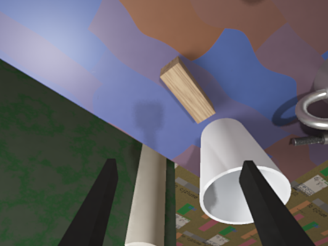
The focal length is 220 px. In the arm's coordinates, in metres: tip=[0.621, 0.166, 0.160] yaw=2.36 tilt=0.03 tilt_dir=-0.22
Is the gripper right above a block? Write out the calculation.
Block: pixel (187, 90)
Spot straight below the gripper: (175, 93)
Error right in the image: about 0.011 m
Error up in the image: about 0.004 m
Image right, in the arm's axes = (cos(yaw), sin(yaw)) = (cos(2.36), sin(2.36)) = (-0.710, 0.704)
Image up, in the arm's axes = (-sin(yaw), cos(yaw)) = (-0.704, -0.710)
Move = error right * image right + error up * image up = 0.011 * (-0.710, 0.704) + 0.004 * (-0.704, -0.710) = (-0.011, 0.005) m
New position = tip + move = (0.621, 0.166) + (-0.011, 0.005) = (0.610, 0.171) m
Distance to move = sqrt((-0.011)^2 + 0.005^2) = 0.012 m
Lined up (within 0.02 m)? 0.012 < 0.02, so yes
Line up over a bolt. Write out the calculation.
Bolt: pixel (318, 138)
Spot straight below the gripper: (175, 93)
Error right in the image: about 0.179 m
Error up in the image: about -0.061 m
Image right, in the arm's axes = (cos(yaw), sin(yaw)) = (cos(2.36), sin(2.36)) = (-0.710, 0.704)
Image up, in the arm's axes = (-sin(yaw), cos(yaw)) = (-0.704, -0.710)
Move = error right * image right + error up * image up = 0.179 * (-0.710, 0.704) + (-0.061) * (-0.704, -0.710) = (-0.084, 0.169) m
New position = tip + move = (0.621, 0.166) + (-0.084, 0.169) = (0.537, 0.335) m
Distance to move = sqrt((-0.084)^2 + 0.169^2) = 0.189 m
Lined up before moving (within 0.02 m)? 0.189 >= 0.02, so no
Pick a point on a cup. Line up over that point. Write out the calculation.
Cup: pixel (228, 157)
Spot straight below the gripper: (175, 93)
Error right in the image: about 0.049 m
Error up in the image: about -0.035 m
Image right, in the arm's axes = (cos(yaw), sin(yaw)) = (cos(2.36), sin(2.36)) = (-0.710, 0.704)
Image up, in the arm's axes = (-sin(yaw), cos(yaw)) = (-0.704, -0.710)
Move = error right * image right + error up * image up = 0.049 * (-0.710, 0.704) + (-0.035) * (-0.704, -0.710) = (-0.010, 0.059) m
New position = tip + move = (0.621, 0.166) + (-0.010, 0.059) = (0.611, 0.225) m
Distance to move = sqrt((-0.010)^2 + 0.059^2) = 0.060 m
Lined up before moving (within 0.02 m)? 0.060 >= 0.02, so no
